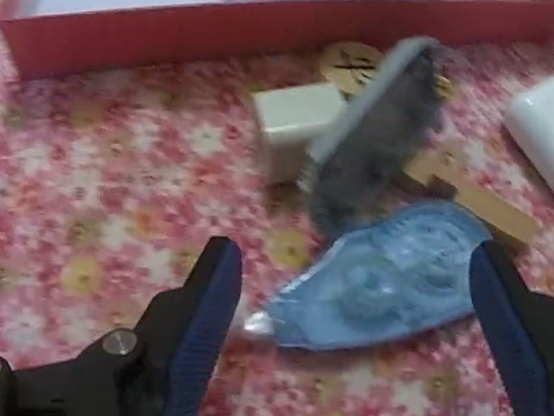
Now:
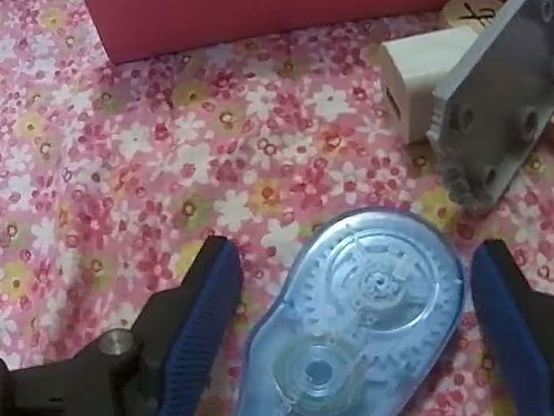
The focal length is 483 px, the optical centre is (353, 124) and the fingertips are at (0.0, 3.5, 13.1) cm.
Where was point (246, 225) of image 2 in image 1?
[125, 247]
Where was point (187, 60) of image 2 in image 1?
[86, 82]
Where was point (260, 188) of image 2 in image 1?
[139, 215]
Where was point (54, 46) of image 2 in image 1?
out of view
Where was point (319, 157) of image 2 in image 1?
[190, 191]
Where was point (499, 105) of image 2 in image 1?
[363, 152]
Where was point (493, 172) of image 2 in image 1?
[352, 206]
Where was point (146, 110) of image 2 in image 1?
[47, 130]
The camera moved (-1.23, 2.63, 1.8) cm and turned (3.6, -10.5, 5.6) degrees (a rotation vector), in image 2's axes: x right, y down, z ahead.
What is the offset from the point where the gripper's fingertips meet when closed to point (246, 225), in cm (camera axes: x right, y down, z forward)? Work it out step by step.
In image 1: (125, 247)
Lens distortion: too large to triangulate
Depth by eye ~ 12.6 cm
Right of the camera = (x - centre x) * depth / focal length = (246 - 353) * 12.6 / 483 = -2.8 cm
Down from the camera = (y - centre y) * depth / focal length = (225 - 124) * 12.6 / 483 = 2.6 cm
From the fingertips = (right, down, depth) - fingertips = (-2.8, 2.6, 12.6) - (0.0, 3.5, 13.1) = (-2.8, -0.9, -0.5) cm
Between the fingers? maybe
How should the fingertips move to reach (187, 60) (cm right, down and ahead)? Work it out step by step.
In image 1: (86, 82)
Lens distortion: large, but it mostly cancels out here
Without the rotation = (86, 82) rotated by (-3.6, 10.5, -5.6) degrees = (191, 135)
Shift in y = 135 - 60 = 75 px
Pixels from centre = 135 - 124 = 11 px
Depth = (focal length * move down - pixels from centre * move ahead) / shift = (483 * 2.63 - 11 * 1.8) / 75 = (1270.29 - 19.8) / 75 = 1250.49 / 75 = 16.7 cm
Right of the camera ~ -6.0 cm
Down from the camera ~ -2.3 cm
From the fingertips = (right, down, depth) - fingertips = (-6.0, -2.3, 16.7) - (0.0, 3.5, 13.1) = (-6.0, -5.8, 3.6) cm
Between the fingers? no
